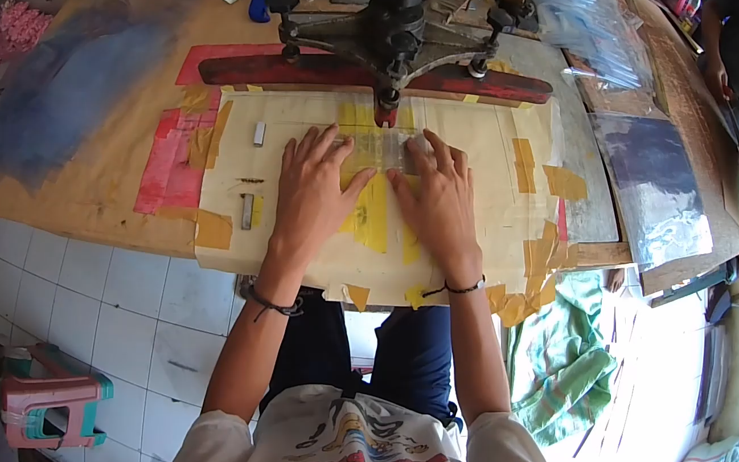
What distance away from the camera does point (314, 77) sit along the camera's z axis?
41.2 centimetres

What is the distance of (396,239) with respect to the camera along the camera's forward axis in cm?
41.2

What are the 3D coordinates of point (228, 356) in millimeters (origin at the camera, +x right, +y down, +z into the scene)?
(-157, 149, 363)

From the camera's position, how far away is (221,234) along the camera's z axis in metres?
0.389

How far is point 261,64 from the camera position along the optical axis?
38.4 centimetres

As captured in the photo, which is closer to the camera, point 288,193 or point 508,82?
point 288,193

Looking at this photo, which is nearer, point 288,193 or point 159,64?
point 288,193

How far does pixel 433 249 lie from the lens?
0.384 metres

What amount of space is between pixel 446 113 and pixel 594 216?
0.904 feet

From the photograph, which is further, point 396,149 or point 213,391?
point 396,149

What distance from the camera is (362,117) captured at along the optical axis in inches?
18.02

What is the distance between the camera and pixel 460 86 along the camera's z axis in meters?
0.420

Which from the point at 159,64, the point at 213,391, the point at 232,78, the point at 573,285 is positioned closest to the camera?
the point at 213,391

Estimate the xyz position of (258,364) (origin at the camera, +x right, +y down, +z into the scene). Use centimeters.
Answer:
(-12.1, 15.6, 36.6)

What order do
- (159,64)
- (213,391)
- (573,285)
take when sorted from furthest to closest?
(573,285) > (159,64) > (213,391)

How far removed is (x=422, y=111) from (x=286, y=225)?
0.823ft

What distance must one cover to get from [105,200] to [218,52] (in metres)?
0.296

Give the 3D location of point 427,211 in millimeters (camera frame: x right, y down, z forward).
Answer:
(64, -20, 381)

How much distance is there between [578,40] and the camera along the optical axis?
540 mm

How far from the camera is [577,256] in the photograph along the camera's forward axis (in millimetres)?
431

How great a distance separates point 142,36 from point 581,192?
78.5cm

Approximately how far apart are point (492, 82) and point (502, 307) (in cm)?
29.4

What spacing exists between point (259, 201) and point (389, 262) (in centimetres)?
17.1
